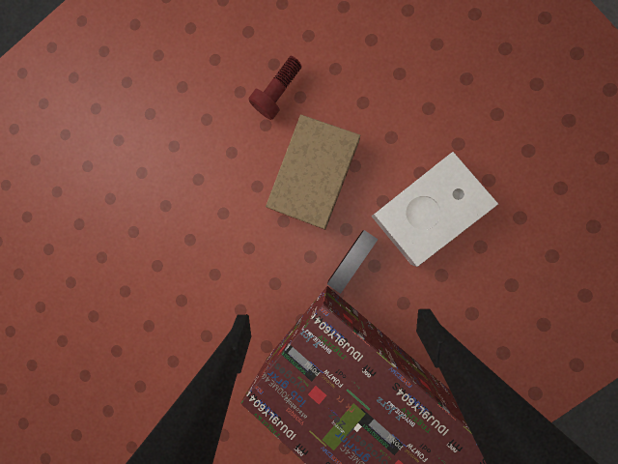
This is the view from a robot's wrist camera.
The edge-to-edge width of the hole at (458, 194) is 1.0 cm.
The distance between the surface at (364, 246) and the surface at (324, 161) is 8.7 cm.
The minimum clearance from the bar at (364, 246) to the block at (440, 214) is 1.2 cm.
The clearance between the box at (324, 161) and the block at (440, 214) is 3.8 cm.
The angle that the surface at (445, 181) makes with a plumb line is 90°.
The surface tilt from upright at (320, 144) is 90°.
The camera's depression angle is 84°.
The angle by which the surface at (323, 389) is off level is 0°.
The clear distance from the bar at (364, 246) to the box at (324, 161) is 3.1 cm.
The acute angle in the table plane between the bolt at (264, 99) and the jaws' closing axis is 50°.
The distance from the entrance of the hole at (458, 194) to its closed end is 1.0 cm.
